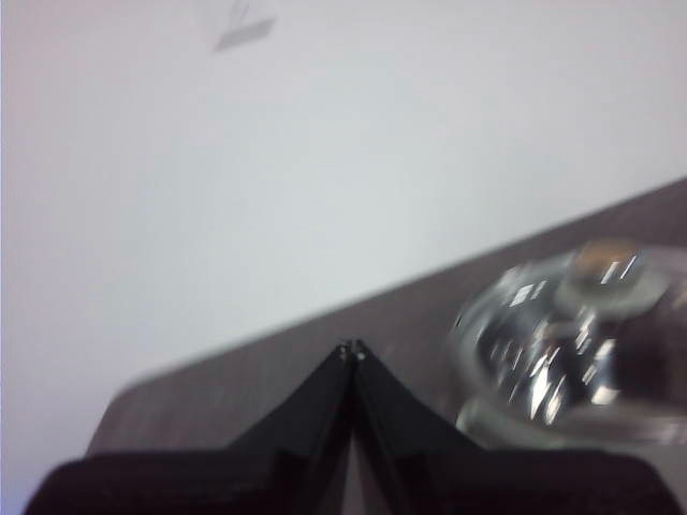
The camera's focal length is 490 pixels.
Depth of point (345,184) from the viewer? Point (345,184) sits about 798mm away.
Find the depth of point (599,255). About 343mm from the camera.
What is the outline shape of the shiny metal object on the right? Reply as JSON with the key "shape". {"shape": "round"}
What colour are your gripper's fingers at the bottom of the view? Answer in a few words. Black
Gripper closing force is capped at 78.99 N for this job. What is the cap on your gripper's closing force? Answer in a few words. 78.99 N
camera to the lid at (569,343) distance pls Roughly 446mm from the viewpoint.
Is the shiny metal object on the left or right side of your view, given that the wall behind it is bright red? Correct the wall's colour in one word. White
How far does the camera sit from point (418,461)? That's 61mm.
